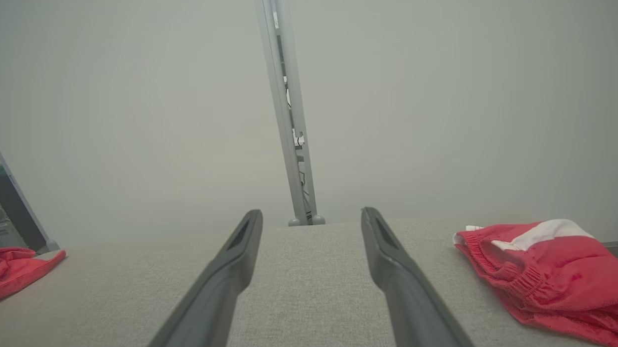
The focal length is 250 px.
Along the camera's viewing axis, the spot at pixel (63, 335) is 0.259 meters out.
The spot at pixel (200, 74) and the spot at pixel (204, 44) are 0.073 meters apart.
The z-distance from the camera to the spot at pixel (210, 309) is 0.064 meters.
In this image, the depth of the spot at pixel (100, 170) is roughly 0.769 meters.
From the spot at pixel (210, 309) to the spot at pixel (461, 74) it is 0.706 meters.
